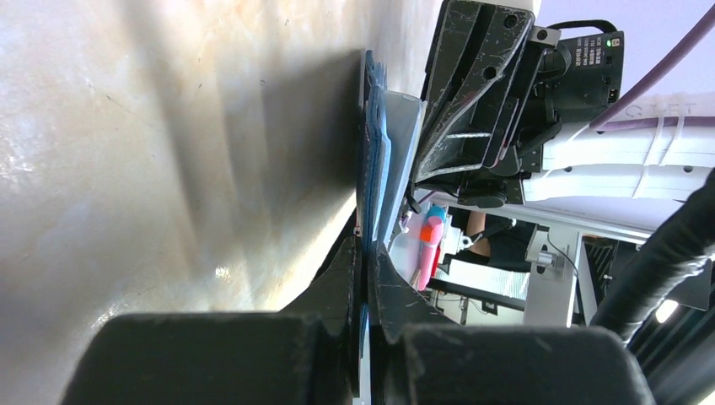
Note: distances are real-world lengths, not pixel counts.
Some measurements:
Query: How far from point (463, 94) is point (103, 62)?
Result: around 0.183 m
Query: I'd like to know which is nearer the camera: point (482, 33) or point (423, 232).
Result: point (482, 33)
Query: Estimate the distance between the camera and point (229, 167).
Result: around 0.129 m
